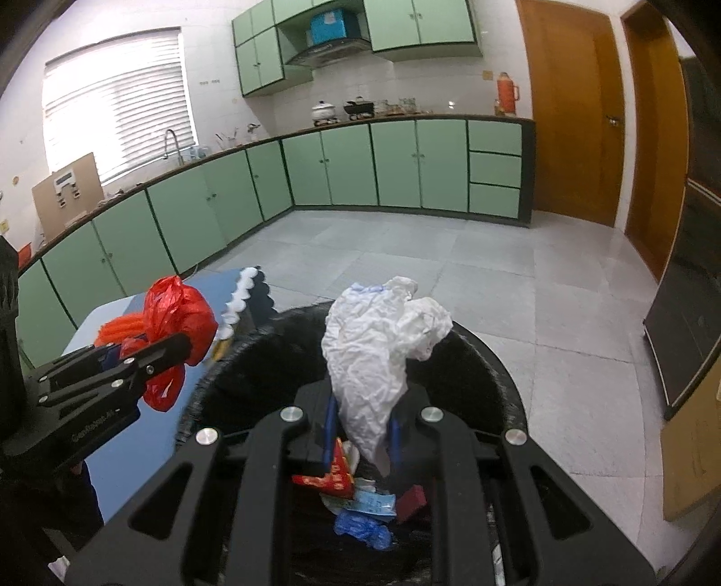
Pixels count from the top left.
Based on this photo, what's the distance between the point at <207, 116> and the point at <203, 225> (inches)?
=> 47.5 in
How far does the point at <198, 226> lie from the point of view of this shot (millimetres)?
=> 1680 mm
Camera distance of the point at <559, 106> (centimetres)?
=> 133.3 cm
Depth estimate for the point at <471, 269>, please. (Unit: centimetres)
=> 129.6 cm
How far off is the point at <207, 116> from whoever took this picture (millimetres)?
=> 1867 mm
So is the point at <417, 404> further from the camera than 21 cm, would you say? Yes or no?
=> No
